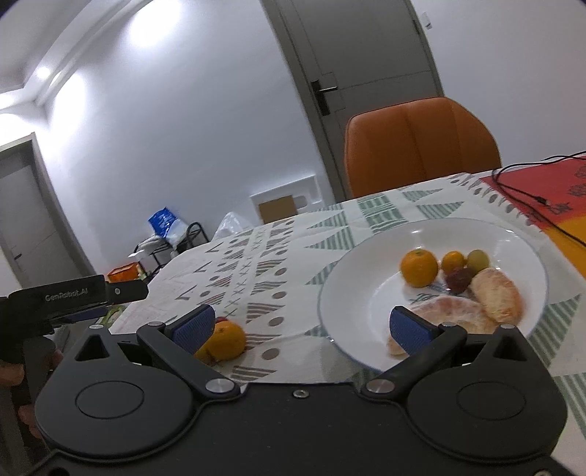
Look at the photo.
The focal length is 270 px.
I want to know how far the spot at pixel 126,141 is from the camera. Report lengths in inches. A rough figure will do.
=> 68 inches, roughly.
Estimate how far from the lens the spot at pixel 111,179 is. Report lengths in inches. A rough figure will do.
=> The depth is 74 inches.
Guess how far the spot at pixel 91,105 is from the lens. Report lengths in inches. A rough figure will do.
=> Roughly 62 inches.
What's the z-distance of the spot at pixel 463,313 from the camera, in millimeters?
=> The camera is 182 millimeters from the spot at pixel 463,313.
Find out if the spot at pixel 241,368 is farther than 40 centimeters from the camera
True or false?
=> False
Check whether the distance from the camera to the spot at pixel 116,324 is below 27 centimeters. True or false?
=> False
